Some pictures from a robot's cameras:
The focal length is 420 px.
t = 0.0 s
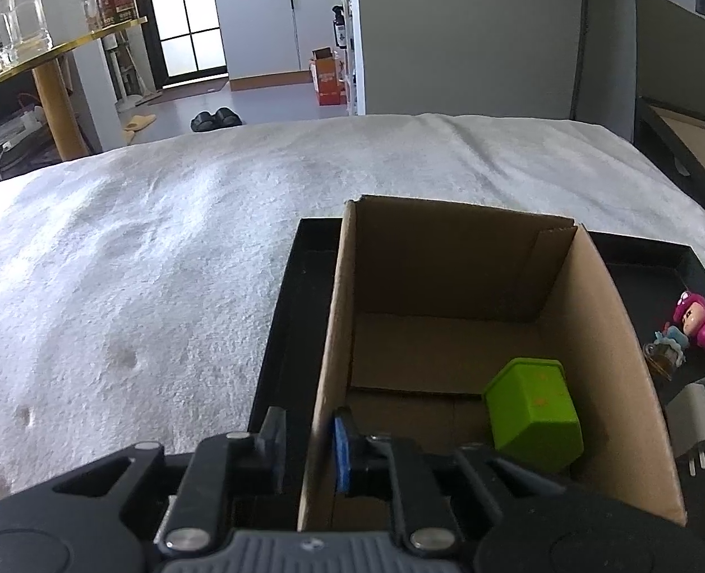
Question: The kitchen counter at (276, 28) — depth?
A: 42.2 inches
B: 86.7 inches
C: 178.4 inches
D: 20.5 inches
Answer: B

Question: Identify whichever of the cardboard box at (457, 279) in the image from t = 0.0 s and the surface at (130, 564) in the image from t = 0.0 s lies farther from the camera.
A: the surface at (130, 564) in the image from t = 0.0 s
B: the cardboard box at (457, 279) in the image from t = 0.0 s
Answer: B

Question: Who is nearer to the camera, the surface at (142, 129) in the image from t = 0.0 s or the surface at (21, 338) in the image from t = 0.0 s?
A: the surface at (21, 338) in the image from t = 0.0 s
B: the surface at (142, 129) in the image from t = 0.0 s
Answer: A

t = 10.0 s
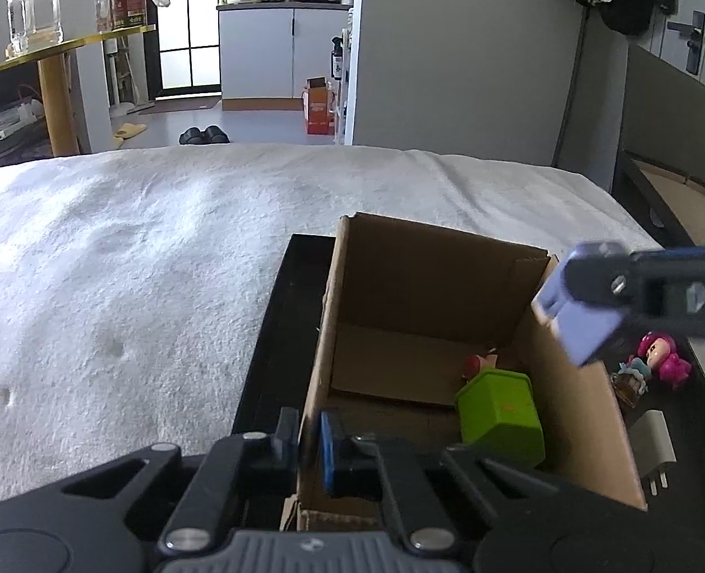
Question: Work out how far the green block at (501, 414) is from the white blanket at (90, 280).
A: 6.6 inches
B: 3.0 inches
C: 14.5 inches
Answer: C

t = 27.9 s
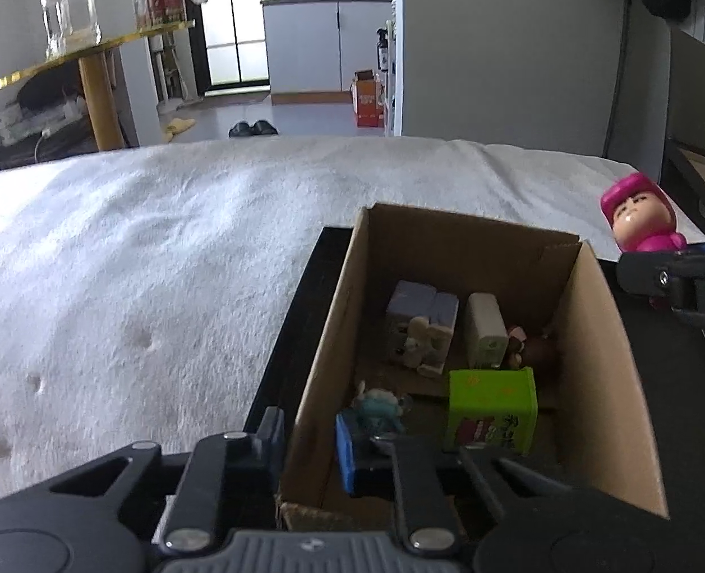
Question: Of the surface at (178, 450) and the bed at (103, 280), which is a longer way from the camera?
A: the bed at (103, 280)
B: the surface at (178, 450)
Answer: A

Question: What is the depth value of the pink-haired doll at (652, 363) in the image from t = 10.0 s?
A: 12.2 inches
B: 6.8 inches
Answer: A

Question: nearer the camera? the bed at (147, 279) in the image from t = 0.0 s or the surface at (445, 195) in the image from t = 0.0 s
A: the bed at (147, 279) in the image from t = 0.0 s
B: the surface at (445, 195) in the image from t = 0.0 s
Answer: A

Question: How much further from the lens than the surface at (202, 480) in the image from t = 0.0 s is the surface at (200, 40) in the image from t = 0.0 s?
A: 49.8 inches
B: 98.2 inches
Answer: B

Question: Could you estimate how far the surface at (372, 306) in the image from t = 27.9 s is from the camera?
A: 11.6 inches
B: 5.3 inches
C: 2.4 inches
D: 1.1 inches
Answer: A

